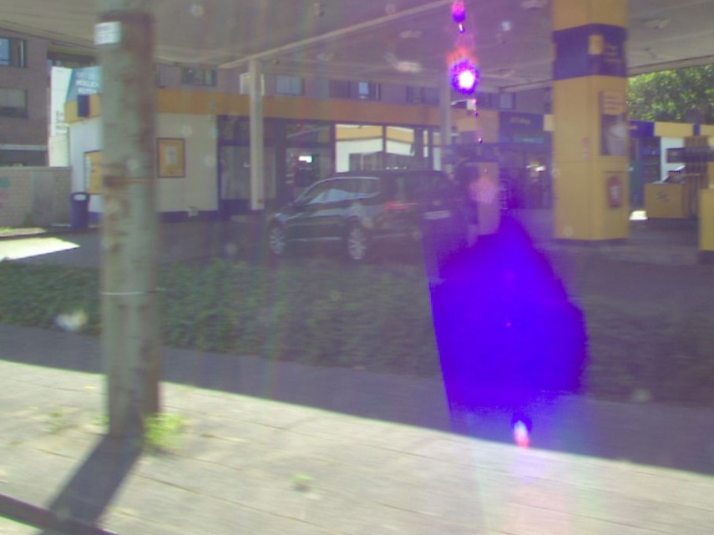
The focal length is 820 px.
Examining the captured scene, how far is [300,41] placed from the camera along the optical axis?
2076 centimetres

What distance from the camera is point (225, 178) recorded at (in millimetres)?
24194

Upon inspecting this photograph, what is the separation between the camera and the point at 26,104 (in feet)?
172

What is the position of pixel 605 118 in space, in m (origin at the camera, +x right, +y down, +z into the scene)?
(3.91, -2.25, 12.38)

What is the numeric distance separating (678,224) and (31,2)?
49.0 feet

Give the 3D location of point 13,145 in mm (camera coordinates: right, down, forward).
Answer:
(-19994, -7063, 51853)

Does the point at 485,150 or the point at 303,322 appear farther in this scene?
the point at 485,150

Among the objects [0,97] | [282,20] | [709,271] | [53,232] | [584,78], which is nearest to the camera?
[709,271]

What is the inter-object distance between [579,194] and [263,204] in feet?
41.6

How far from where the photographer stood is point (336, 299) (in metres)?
7.57

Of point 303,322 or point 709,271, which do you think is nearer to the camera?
point 303,322

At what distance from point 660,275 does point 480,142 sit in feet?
18.2

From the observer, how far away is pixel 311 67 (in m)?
25.7

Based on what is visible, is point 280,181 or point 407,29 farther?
point 280,181

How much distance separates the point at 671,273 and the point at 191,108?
16.0 meters

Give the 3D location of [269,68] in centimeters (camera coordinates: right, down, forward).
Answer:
(-268, -601, 2605)

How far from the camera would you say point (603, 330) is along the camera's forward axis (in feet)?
17.6

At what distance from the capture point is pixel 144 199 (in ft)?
16.7

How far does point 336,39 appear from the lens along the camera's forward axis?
19.7m

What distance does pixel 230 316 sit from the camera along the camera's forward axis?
25.7ft

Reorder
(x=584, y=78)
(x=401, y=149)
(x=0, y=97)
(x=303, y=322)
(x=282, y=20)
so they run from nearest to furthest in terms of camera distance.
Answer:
1. (x=303, y=322)
2. (x=584, y=78)
3. (x=282, y=20)
4. (x=401, y=149)
5. (x=0, y=97)

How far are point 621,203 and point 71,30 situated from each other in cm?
1381

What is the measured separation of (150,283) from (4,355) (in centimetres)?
346
